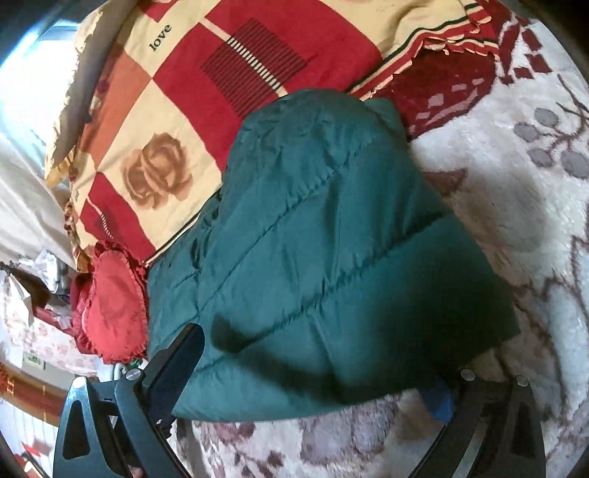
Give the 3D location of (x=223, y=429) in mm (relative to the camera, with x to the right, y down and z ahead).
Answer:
(-82, 190, 194)

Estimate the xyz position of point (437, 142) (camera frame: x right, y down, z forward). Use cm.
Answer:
(10.9, -9.2, 13.4)

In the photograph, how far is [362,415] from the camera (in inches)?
3.93

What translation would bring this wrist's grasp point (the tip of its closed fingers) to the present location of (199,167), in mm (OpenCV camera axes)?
(-156, -185, 186)

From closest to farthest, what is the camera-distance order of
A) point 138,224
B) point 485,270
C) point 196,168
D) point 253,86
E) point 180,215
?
1. point 485,270
2. point 253,86
3. point 196,168
4. point 180,215
5. point 138,224

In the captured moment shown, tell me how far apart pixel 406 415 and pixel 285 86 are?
336 millimetres

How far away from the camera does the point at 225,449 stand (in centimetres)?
18.1

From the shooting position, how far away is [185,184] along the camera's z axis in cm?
33.9

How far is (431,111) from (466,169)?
10.1 centimetres

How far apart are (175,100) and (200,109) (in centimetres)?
5.9

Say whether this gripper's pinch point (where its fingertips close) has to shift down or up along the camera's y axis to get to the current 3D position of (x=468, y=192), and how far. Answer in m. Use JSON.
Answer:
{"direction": "up", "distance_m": 0.077}

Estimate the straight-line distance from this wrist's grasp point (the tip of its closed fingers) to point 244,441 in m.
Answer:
0.151

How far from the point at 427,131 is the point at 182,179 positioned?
0.364 m

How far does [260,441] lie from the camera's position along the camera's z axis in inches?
5.84

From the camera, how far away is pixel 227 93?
24.6 centimetres

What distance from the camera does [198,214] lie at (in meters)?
0.357

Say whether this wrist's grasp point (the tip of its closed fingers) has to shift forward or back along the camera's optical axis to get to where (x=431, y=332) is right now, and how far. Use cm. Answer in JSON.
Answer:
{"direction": "back", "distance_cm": 5.7}

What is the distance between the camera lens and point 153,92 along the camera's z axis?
248 mm

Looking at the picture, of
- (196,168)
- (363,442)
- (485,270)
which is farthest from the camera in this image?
(196,168)

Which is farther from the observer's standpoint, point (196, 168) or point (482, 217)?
point (196, 168)

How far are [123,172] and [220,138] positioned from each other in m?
0.268

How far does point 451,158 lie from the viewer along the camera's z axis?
0.385 feet

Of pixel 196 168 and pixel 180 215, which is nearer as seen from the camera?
pixel 196 168

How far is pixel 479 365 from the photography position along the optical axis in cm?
6.4

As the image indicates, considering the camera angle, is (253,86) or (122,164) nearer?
(253,86)

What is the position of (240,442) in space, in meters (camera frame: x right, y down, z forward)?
(-0.055, 0.179, 0.166)

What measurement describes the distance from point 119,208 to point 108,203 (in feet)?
0.157
